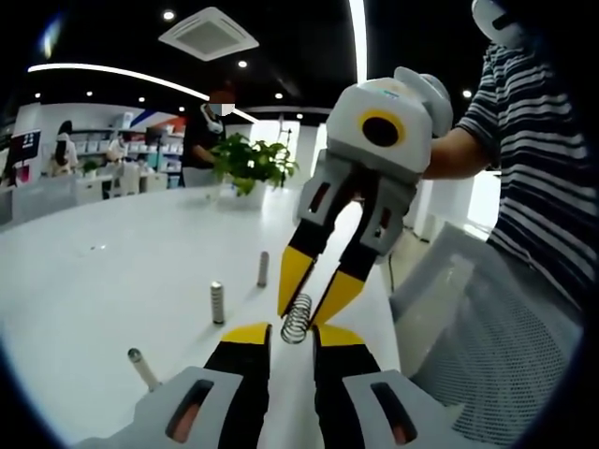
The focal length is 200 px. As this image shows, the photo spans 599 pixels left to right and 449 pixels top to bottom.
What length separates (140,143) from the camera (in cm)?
308.8

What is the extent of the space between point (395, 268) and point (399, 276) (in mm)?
208

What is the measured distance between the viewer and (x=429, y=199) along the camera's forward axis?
4096mm

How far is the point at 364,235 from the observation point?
0.132 m

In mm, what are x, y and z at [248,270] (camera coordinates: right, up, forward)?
(-84, -70, 344)

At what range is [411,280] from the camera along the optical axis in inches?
11.61

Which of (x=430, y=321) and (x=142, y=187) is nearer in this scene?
(x=430, y=321)

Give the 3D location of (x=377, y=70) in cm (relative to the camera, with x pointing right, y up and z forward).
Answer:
(130.6, 256.0, 215.5)

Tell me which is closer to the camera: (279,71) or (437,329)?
(437,329)

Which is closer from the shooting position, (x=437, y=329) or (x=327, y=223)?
(x=327, y=223)

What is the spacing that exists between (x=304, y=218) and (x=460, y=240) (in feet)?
0.871

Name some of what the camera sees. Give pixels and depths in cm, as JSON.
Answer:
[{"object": "spring", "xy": [297, 318], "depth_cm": 12.4}]

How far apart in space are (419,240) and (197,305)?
4.905m

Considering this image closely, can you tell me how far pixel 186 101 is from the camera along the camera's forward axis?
12.112 feet

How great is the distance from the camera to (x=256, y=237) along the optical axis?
51.4 cm

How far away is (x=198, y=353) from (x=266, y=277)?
16.3 cm

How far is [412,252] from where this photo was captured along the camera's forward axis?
125.88 inches

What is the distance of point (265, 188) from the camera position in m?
0.841
